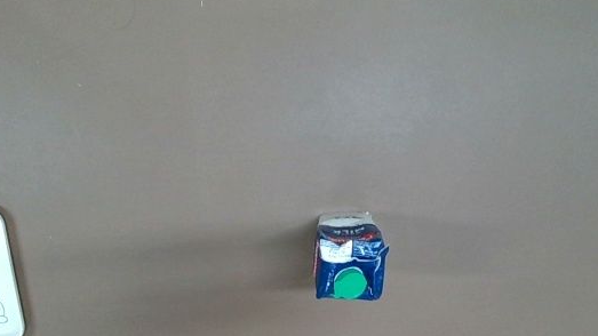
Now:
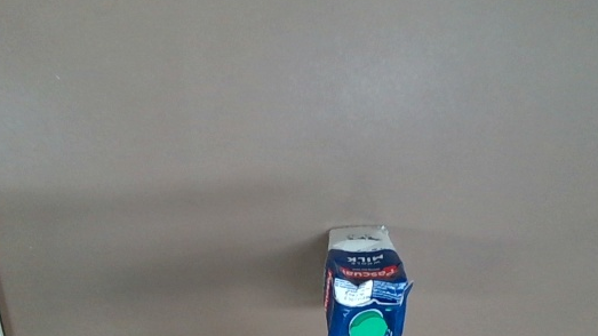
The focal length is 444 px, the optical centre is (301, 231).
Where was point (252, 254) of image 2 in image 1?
[250, 239]
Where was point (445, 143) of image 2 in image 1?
[420, 137]
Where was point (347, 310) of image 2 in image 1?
[331, 267]
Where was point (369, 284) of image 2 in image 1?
[350, 243]
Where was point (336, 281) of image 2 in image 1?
[321, 242]
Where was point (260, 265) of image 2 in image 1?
[257, 250]
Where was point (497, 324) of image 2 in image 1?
[475, 301]
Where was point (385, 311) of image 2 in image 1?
[365, 268]
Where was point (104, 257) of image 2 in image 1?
[117, 245]
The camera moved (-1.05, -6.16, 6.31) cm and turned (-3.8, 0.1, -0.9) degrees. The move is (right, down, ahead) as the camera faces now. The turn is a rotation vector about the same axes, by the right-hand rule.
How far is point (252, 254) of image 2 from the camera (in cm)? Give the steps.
Match in image 1: (250, 239)
Lens distortion: small
Without the rotation = (250, 239) rotated by (3.8, -0.1, 0.9) degrees = (249, 209)
Disparity in y = 209 - 254 = -45 px
Pixels from centre = 209 - 231 = -22 px
Depth = (focal length * move down - pixels from centre * move ahead) / disparity = (444 * (-6.16) - (-22) * 6.31) / (-45) = (-2735.04 - (-138.82)) / (-45) = -2596.22 / (-45) = 57.7 cm
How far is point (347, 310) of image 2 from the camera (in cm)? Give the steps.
Match in image 1: (331, 267)
Lens distortion: small
Without the rotation = (331, 267) rotated by (3.8, -0.1, 0.9) degrees = (330, 238)
Disparity in y = 238 - 310 = -72 px
Pixels from centre = 238 - 231 = 7 px
Depth = (focal length * move down - pixels from centre * move ahead) / disparity = (444 * (-6.16) - 7 * 6.31) / (-72) = (-2735.04 - 44.17) / (-72) = -2779.21 / (-72) = 38.6 cm
